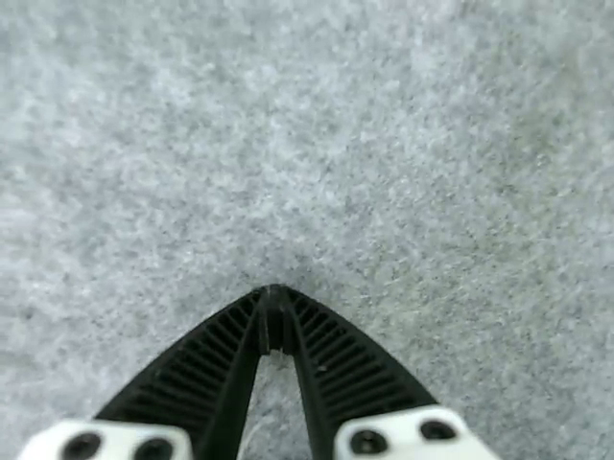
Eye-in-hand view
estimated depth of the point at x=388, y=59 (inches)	5.8
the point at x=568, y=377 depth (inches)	8.2
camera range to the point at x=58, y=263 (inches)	6.2
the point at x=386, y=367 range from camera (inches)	3.7
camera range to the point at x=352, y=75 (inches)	5.8
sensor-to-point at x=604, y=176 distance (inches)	6.9
